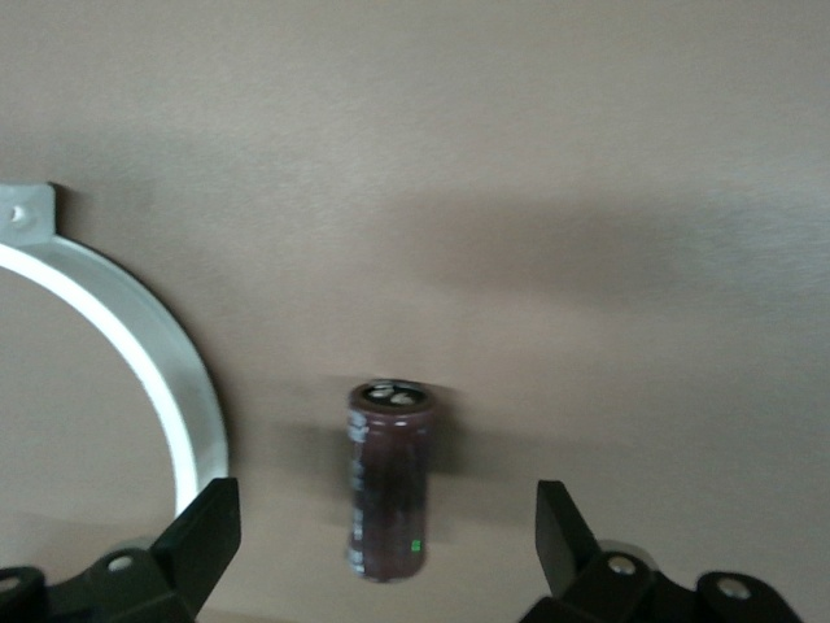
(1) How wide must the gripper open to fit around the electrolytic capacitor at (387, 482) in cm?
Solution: Approx. 2.5 centimeters.
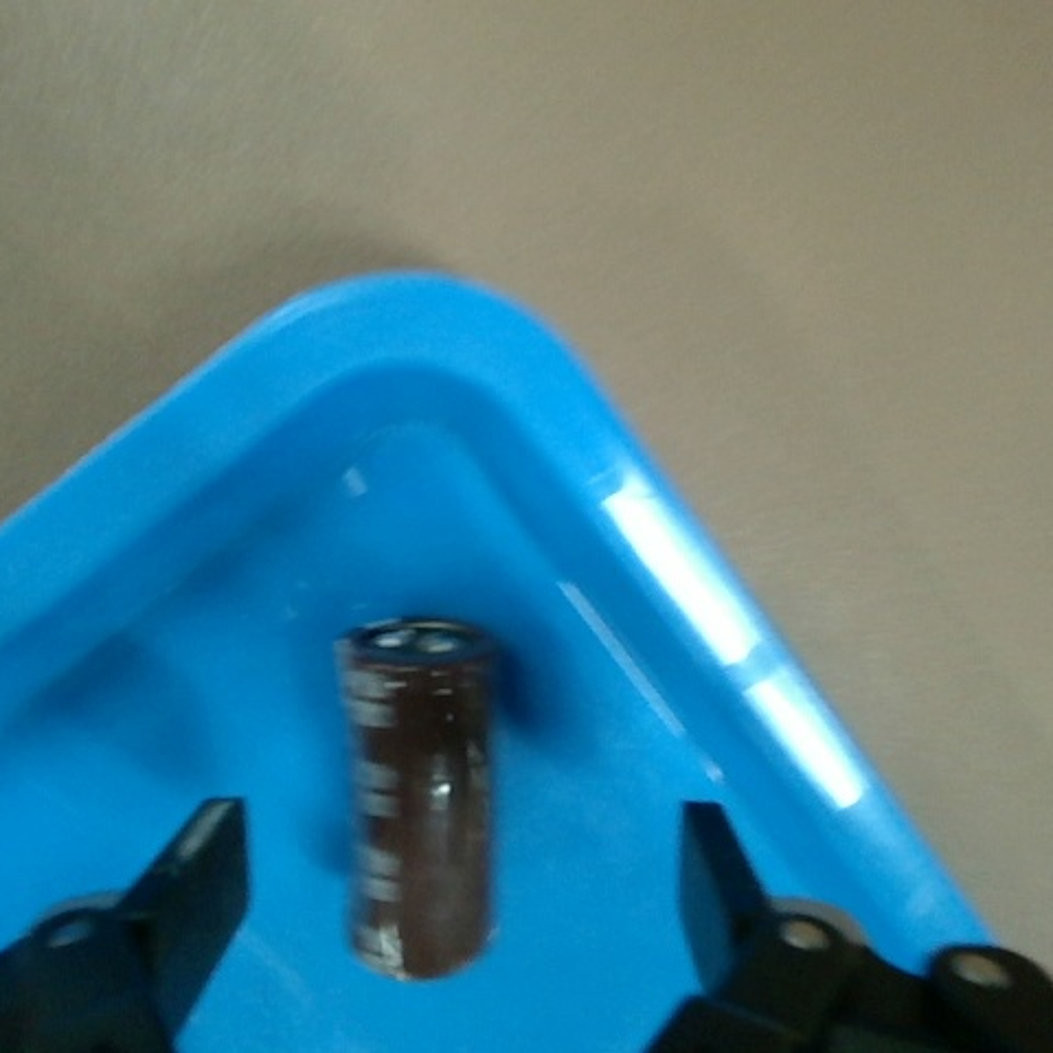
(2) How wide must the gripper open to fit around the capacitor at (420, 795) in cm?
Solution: Approx. 2.4 centimeters.
